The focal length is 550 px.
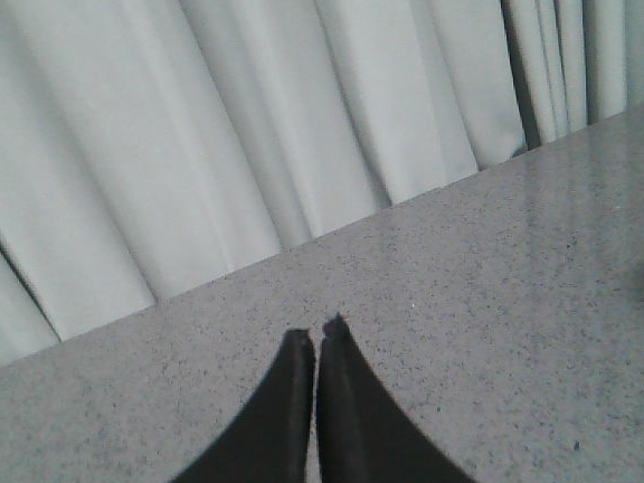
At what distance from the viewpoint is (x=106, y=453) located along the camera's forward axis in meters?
0.449

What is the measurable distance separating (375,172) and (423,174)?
6.1 cm

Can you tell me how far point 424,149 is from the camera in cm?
68.4

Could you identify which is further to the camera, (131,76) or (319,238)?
(319,238)

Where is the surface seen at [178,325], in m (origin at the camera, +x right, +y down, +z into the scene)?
(-0.150, 0.088, 0.580)

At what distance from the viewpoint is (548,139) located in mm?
775

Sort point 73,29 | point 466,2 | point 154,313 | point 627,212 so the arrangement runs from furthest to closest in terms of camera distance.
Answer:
point 466,2, point 154,313, point 627,212, point 73,29

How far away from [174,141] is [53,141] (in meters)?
0.114

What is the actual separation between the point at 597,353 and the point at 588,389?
0.037 metres

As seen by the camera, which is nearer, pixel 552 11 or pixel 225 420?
pixel 225 420

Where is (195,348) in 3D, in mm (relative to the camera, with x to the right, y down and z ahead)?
(-123, 103, 540)

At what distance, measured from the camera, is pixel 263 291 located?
1.964 feet

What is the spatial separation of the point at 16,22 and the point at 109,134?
0.131 meters

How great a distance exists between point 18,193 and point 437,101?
468 millimetres

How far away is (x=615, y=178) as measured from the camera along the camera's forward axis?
62.6 cm

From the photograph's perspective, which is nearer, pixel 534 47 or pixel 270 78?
pixel 270 78

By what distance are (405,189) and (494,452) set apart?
0.397 meters

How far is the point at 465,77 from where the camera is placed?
714mm

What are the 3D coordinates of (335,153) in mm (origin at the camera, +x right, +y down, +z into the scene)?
(17, -104, 648)

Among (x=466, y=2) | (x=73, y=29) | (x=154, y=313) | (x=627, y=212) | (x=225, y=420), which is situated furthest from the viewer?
(x=466, y=2)

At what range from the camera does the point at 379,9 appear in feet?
1.963

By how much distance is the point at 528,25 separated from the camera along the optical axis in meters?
0.696

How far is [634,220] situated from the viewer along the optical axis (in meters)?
0.548
